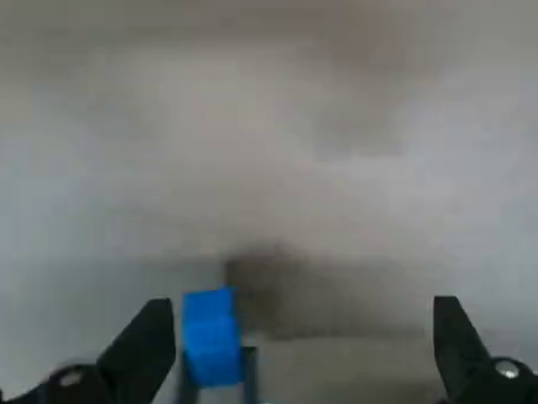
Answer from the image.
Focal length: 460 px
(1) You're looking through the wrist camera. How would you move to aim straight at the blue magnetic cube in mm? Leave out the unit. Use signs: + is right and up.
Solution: -34, -7
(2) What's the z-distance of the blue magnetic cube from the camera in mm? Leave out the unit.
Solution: 155
